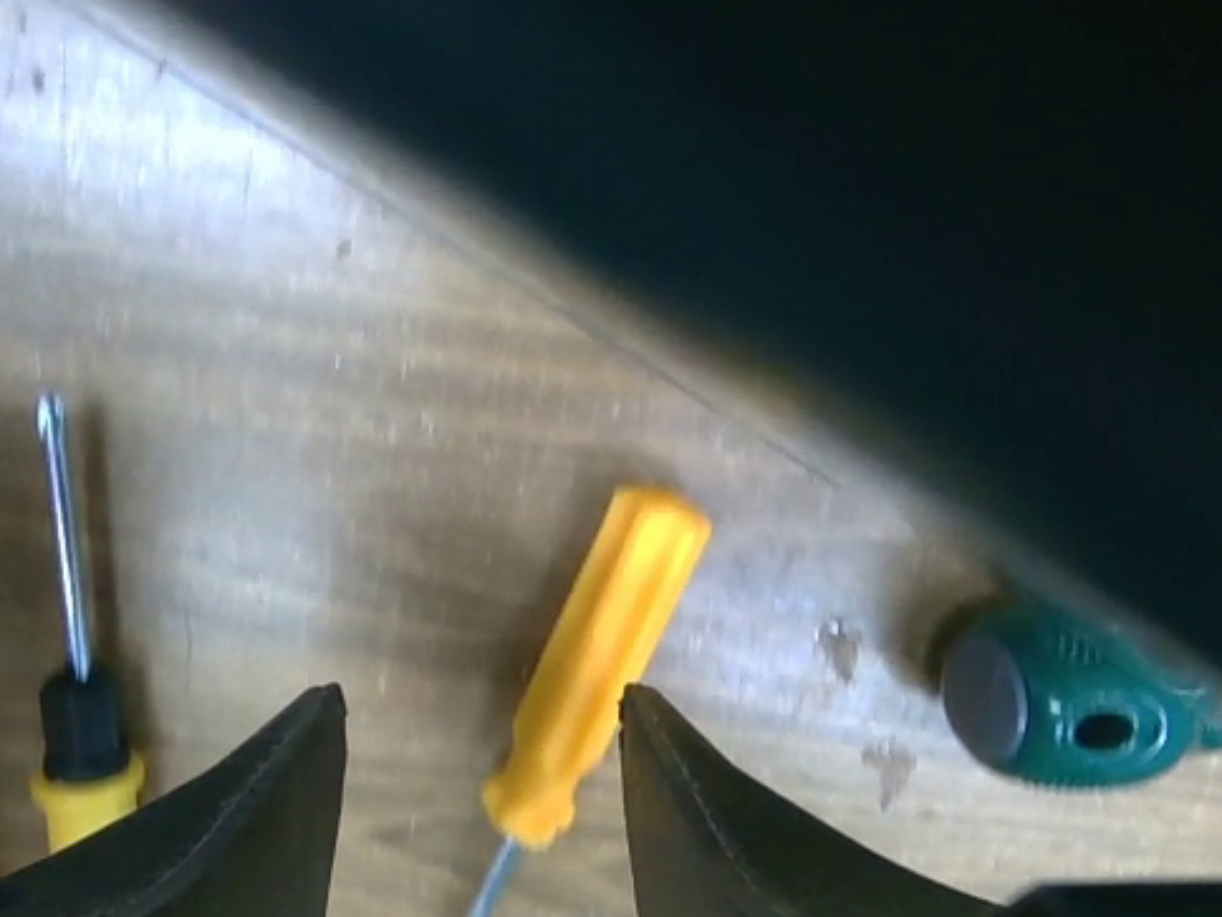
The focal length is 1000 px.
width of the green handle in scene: 2.7 cm
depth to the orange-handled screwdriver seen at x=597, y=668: 16.8 cm
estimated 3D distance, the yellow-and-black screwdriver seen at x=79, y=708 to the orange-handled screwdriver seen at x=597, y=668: 9.0 cm
